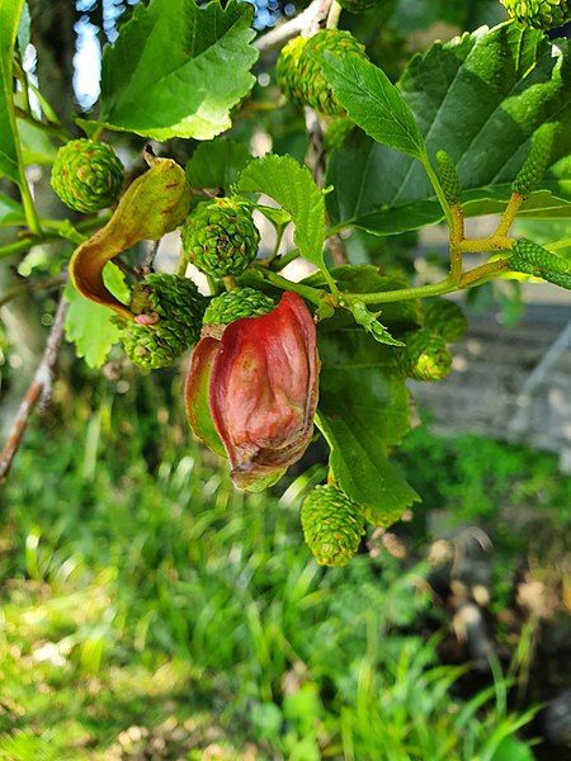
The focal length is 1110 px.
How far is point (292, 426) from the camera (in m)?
0.183
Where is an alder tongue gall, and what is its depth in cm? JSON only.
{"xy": [258, 391], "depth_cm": 18.5}
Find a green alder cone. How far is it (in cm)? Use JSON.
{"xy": [163, 320], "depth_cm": 20.6}
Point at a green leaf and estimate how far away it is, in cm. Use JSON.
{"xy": [363, 421], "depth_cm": 23.0}
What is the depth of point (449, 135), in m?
0.225
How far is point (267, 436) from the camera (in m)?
0.182
